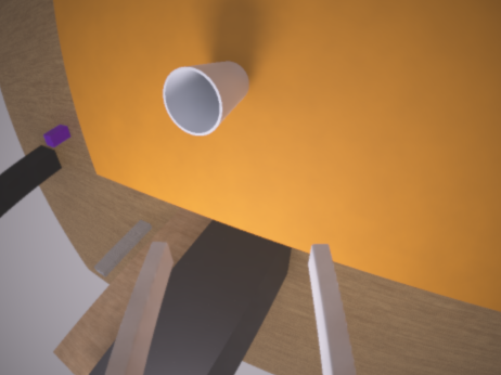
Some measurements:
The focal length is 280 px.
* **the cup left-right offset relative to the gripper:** Left 7.1 cm
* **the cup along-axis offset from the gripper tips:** 27.0 cm
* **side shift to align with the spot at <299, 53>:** Right 5.2 cm
